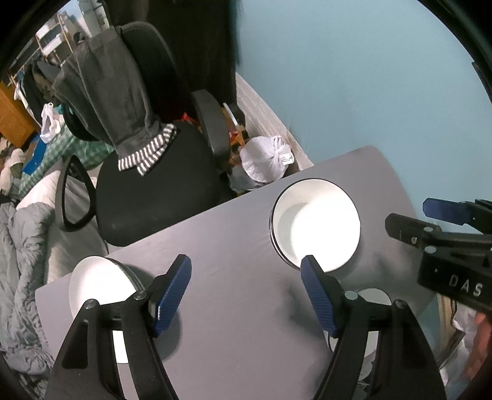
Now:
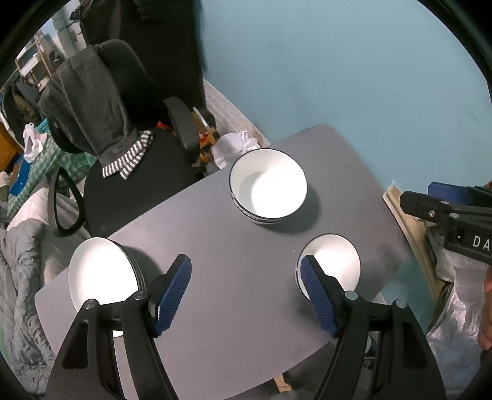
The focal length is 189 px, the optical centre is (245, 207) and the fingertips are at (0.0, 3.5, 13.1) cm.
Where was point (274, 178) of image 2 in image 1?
[319, 210]
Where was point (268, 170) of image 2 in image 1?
[313, 200]
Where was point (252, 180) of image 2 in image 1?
[295, 212]
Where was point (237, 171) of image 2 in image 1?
[281, 201]
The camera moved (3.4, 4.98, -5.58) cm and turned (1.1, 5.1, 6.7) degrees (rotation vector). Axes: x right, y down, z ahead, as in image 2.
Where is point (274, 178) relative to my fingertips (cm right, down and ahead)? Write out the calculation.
In image 1: (319, 210)
Lens distortion: small
Corrected for the turn = (319, 210) rotated by (-1.1, -5.1, -6.7) degrees = (300, 206)
Shift in y = 206 − 178 = 28 px
Pixels from centre = 206 − 207 = -1 px
Depth = (focal length × move down − pixels from centre × move ahead) / shift = (189 × 4.98 − (-1) × (-5.58)) / 28 = (941.22 − 5.58) / 28 = 935.64 / 28 = 33.4 cm
Right of the camera ≈ 5.2 cm
Down from the camera ≈ -5.3 cm
Offset = (right, down, depth) − fingertips = (5.2, -5.3, 33.4) − (0.0, 3.5, 13.1) = (5.2, -8.8, 20.3) cm
If I closed now, would that point be between the fingertips? no
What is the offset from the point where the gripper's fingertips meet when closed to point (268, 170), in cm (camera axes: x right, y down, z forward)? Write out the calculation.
In image 1: (313, 200)
Lens distortion: small
Corrected for the turn = (313, 200) rotated by (-1.1, -5.1, -6.7) degrees = (294, 197)
Shift in y = 197 − 170 = 27 px
Pixels from centre = 197 − 207 = -10 px
Depth = (focal length × move down − pixels from centre × move ahead) / shift = (189 × 4.98 − (-10) × (-5.58)) / 27 = (941.22 − 55.8) / 27 = 885.42 / 27 = 32.8 cm
Right of the camera ≈ 4.2 cm
Down from the camera ≈ -6.6 cm
Offset = (right, down, depth) − fingertips = (4.2, -6.6, 32.8) − (0.0, 3.5, 13.1) = (4.2, -10.1, 19.7) cm
If I closed now, would that point be between the fingertips? no
